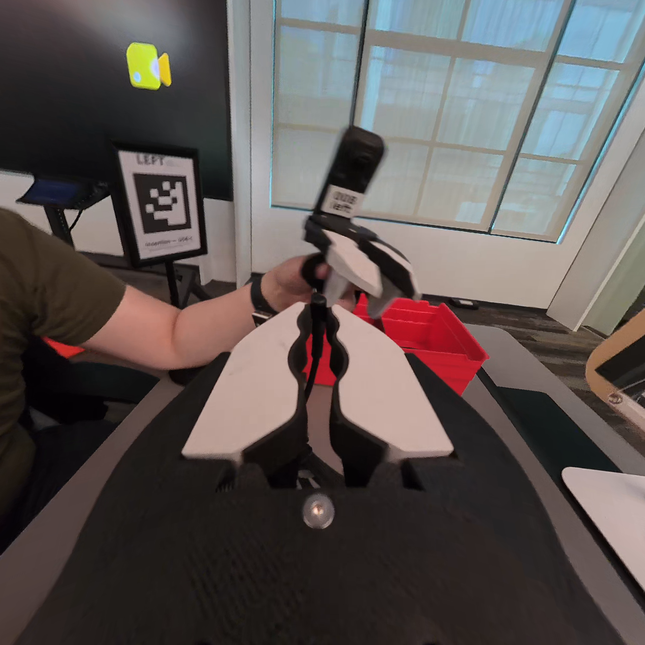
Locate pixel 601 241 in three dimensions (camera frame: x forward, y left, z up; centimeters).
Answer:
(254.6, -262.5, 76.6)

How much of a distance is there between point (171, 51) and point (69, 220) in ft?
7.14

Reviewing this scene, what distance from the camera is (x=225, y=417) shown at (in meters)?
0.07

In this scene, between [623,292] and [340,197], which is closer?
[340,197]

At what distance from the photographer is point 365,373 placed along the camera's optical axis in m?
0.09

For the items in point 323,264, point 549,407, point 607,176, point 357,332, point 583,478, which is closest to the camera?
point 357,332

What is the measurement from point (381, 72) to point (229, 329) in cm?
290.0

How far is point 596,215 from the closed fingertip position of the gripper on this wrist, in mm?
3757

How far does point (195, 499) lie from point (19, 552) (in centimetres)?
34.1

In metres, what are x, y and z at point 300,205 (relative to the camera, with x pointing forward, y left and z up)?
(2.742, 0.223, 1.186)

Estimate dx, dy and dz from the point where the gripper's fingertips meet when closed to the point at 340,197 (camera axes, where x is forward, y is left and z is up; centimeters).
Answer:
(13.6, -2.0, 12.4)

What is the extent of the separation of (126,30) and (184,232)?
37.35 inches

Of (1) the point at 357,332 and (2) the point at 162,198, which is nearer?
(1) the point at 357,332

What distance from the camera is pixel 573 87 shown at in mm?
2276

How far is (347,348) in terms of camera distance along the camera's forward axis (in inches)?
3.86

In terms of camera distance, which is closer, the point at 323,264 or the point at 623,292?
the point at 323,264

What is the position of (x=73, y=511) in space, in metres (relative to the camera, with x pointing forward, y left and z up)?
(0.267, 0.246, -0.187)

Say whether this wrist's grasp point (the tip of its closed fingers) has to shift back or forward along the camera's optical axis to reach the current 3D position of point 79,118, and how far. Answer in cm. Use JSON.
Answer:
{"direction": "forward", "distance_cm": 106.0}

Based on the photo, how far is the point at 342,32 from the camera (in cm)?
217.5

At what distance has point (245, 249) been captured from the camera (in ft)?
8.97

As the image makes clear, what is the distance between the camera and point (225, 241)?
262.5 centimetres

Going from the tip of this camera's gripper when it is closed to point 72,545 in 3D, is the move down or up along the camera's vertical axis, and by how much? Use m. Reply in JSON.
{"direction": "down", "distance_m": 0.208}

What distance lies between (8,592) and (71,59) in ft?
5.76

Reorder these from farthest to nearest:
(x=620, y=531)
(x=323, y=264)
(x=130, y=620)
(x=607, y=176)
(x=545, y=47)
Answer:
(x=607, y=176) → (x=545, y=47) → (x=620, y=531) → (x=323, y=264) → (x=130, y=620)

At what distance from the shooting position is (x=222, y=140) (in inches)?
47.53

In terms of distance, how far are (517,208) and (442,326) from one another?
2936 millimetres

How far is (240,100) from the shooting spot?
2126 mm
